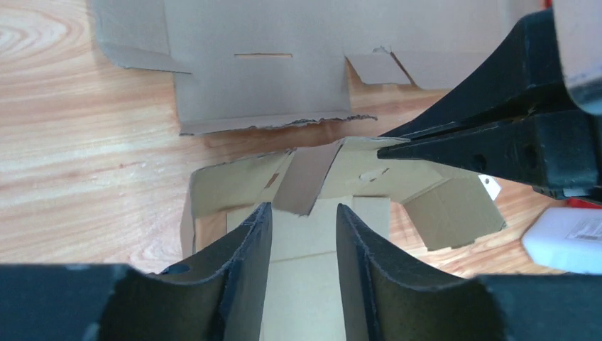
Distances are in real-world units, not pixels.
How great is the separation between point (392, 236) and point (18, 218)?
0.347 meters

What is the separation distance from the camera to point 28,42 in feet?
0.835

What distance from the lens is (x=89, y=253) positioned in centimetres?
25.9

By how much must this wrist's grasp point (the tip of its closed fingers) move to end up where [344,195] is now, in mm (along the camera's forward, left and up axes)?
(173, -41, -5)

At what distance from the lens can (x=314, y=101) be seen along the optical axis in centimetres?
32.6

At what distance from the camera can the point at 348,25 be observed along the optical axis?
1.127ft

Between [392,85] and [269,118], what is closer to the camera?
[269,118]

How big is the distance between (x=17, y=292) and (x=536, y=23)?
12.2 cm

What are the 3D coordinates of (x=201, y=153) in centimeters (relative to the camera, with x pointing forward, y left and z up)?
(29.1, 9.9, 2.0)

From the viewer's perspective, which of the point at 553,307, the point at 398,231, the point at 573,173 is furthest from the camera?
the point at 398,231

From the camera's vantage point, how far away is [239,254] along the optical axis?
0.085 m

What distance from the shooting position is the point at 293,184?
184 millimetres

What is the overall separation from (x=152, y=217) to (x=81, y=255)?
0.206 feet

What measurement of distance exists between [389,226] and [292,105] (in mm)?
170

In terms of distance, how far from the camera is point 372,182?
284 mm

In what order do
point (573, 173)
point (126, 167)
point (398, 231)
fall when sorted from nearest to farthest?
point (573, 173), point (126, 167), point (398, 231)

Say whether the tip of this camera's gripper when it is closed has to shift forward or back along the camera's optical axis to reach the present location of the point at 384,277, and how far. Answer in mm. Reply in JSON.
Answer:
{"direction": "back", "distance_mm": 84}

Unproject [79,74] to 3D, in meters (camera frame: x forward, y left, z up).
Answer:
(0.264, 0.198, 0.086)

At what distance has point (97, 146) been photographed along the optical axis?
265 mm

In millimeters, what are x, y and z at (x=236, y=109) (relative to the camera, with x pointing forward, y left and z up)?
(301, 68, 63)

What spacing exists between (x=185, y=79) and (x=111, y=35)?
0.215 feet

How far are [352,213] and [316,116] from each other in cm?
20.6

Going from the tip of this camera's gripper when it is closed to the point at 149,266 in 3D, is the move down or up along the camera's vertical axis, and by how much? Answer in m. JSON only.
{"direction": "down", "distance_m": 0.065}

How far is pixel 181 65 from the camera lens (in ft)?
0.931

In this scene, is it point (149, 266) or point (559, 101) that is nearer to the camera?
point (559, 101)

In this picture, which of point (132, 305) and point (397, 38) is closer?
point (132, 305)

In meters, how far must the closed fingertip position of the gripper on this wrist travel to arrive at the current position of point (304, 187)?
0.021
